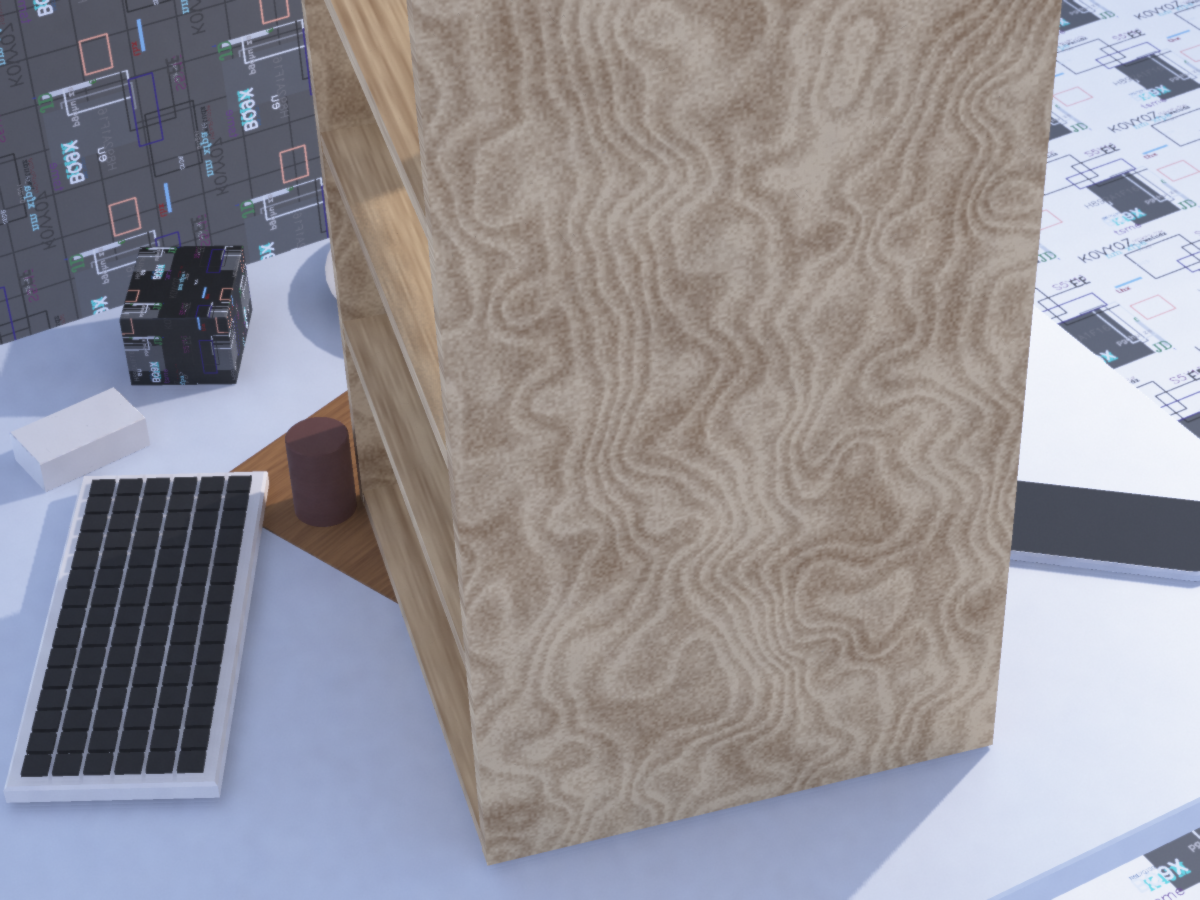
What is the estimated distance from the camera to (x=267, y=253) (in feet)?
7.20

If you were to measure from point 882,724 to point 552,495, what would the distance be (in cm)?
30.0

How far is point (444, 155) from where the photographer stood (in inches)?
46.30

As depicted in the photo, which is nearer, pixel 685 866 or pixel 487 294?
pixel 487 294

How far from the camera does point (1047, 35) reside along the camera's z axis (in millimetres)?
1233

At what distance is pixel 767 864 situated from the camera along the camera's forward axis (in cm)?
147.5

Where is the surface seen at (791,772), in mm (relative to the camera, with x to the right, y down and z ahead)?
(115, 193, 1505)

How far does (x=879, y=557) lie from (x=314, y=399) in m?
0.57

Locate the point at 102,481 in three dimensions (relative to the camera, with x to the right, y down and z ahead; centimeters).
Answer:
(-34.5, 2.2, 174.3)

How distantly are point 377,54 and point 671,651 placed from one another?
36.9 cm

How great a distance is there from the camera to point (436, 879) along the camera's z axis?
4.835 feet

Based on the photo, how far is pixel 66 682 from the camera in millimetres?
1587

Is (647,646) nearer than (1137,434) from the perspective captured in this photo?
Yes

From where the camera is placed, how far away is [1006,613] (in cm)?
163.7

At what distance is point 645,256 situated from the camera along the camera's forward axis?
4.082 ft

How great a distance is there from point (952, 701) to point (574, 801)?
236 mm

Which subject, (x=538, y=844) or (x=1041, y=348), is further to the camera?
(x=1041, y=348)
